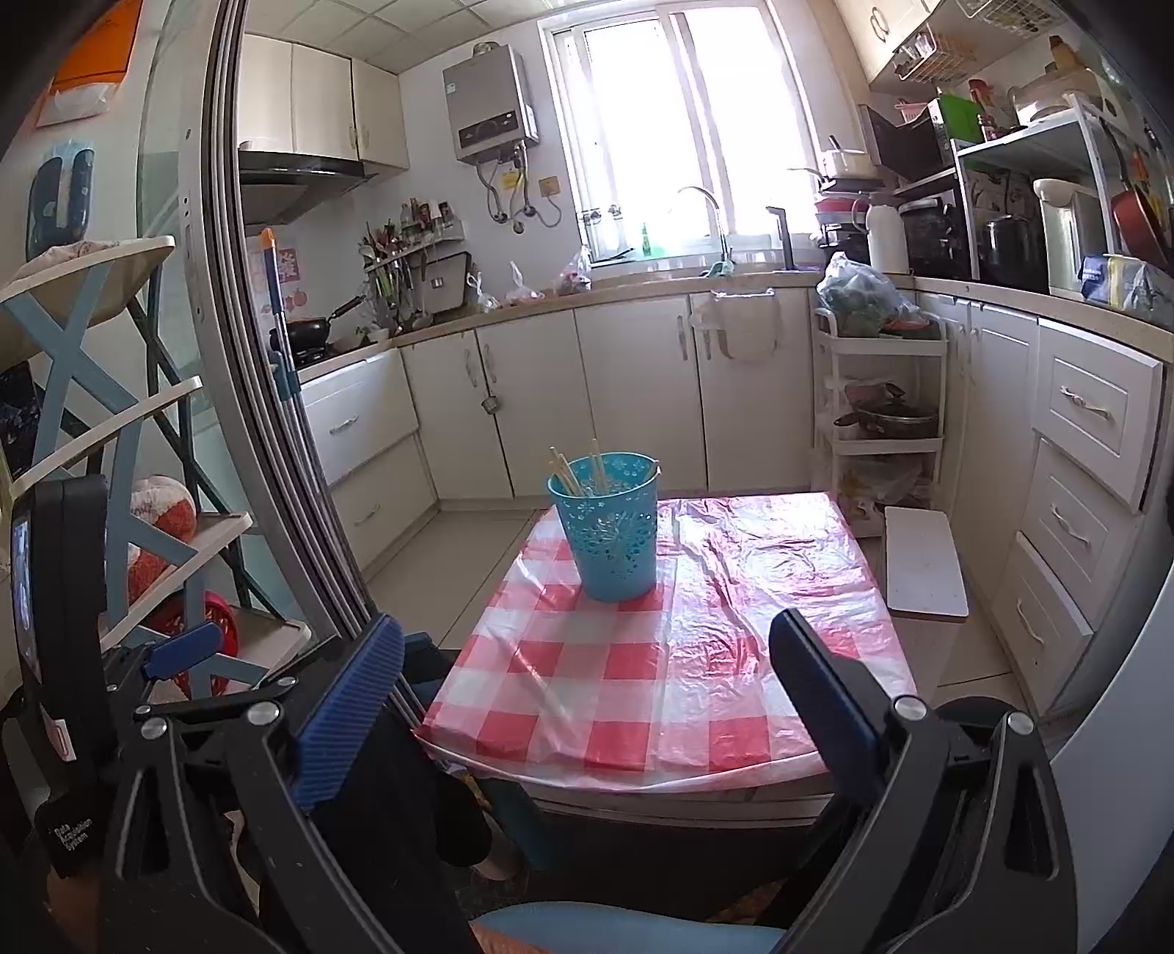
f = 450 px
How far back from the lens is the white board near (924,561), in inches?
27.4 in
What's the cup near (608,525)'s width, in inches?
4.5 in
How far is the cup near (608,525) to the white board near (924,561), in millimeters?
672 mm
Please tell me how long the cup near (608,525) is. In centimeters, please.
19.2 cm
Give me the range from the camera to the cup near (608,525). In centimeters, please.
50.2 cm
